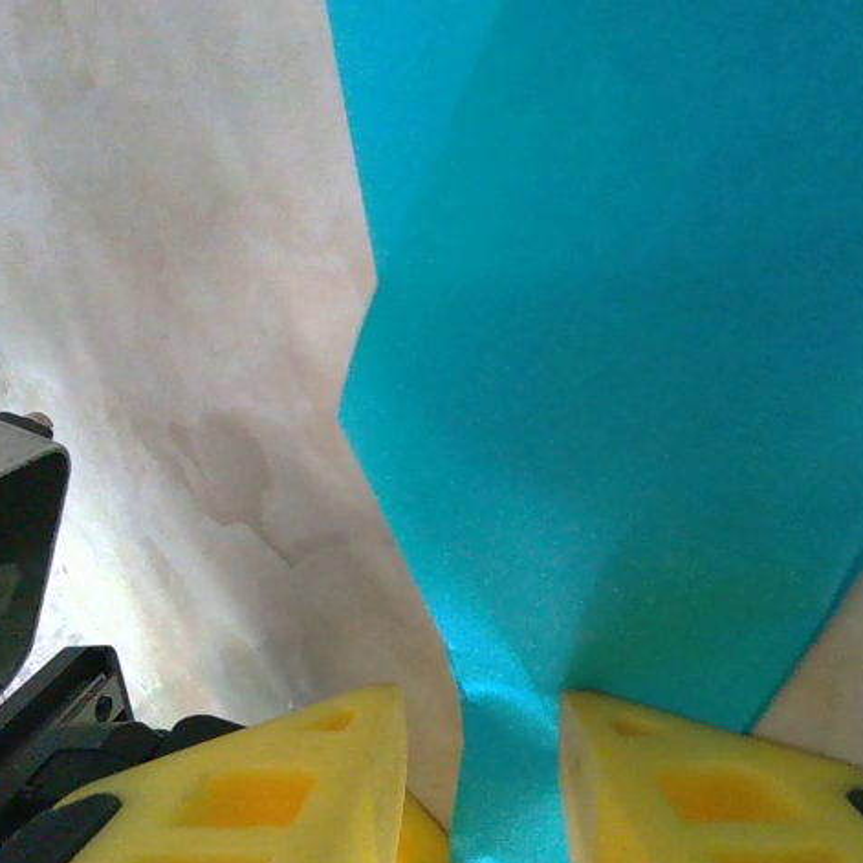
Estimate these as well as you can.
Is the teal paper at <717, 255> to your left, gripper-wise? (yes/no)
no

